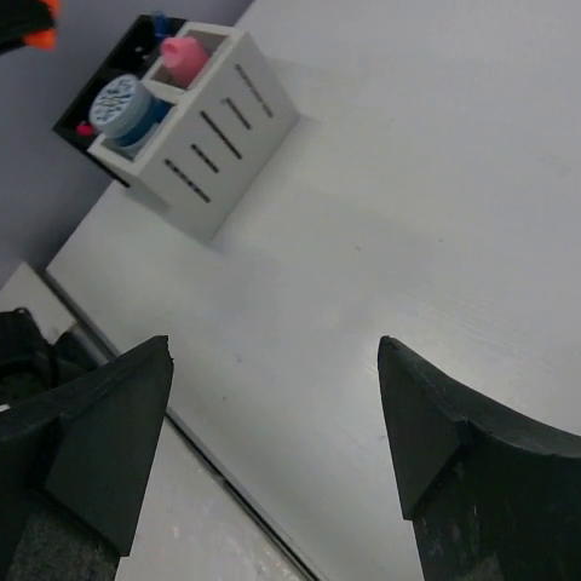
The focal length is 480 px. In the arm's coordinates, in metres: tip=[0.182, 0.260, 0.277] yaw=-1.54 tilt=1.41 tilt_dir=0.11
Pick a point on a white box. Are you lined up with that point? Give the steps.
White box: at (211, 145)
Spot straight below the gripper: (451, 467)
Error right in the image: about -0.179 m
Error up in the image: about 0.326 m
Image right, in the arm's axes = (cos(yaw), sin(yaw)) = (cos(-1.54), sin(-1.54)) = (0.031, -1.000)
Image up, in the arm's axes = (-sin(yaw), cos(yaw)) = (1.000, 0.031)
Move = error right * image right + error up * image up = -0.179 * (0.031, -1.000) + 0.326 * (1.000, 0.031) = (0.320, 0.189) m
New position = tip + move = (0.182, 0.260) + (0.320, 0.189) = (0.502, 0.449) m
Distance to move = sqrt(0.320^2 + 0.189^2) = 0.372 m
Lined up (within 0.02 m)? 0.372 >= 0.02, so no
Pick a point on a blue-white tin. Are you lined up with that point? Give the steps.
Blue-white tin: at (119, 103)
Spot straight below the gripper: (451, 467)
Error right in the image: about -0.224 m
Error up in the image: about 0.324 m
Image right, in the arm's axes = (cos(yaw), sin(yaw)) = (cos(-1.54), sin(-1.54)) = (0.031, -1.000)
Image up, in the arm's axes = (-sin(yaw), cos(yaw)) = (1.000, 0.031)
Move = error right * image right + error up * image up = -0.224 * (0.031, -1.000) + 0.324 * (1.000, 0.031) = (0.317, 0.234) m
New position = tip + move = (0.182, 0.260) + (0.317, 0.234) = (0.499, 0.494) m
Distance to move = sqrt(0.317^2 + 0.234^2) = 0.394 m
Lined up (within 0.02 m)? 0.394 >= 0.02, so no
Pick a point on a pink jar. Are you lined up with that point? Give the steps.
Pink jar: at (182, 52)
Spot straight below the gripper: (451, 467)
Error right in the image: about -0.165 m
Error up in the image: about 0.378 m
Image right, in the arm's axes = (cos(yaw), sin(yaw)) = (cos(-1.54), sin(-1.54)) = (0.031, -1.000)
Image up, in the arm's axes = (-sin(yaw), cos(yaw)) = (1.000, 0.031)
Move = error right * image right + error up * image up = -0.165 * (0.031, -1.000) + 0.378 * (1.000, 0.031) = (0.373, 0.177) m
New position = tip + move = (0.182, 0.260) + (0.373, 0.177) = (0.555, 0.437) m
Distance to move = sqrt(0.373^2 + 0.177^2) = 0.413 m
Lined up (within 0.02 m)? 0.413 >= 0.02, so no
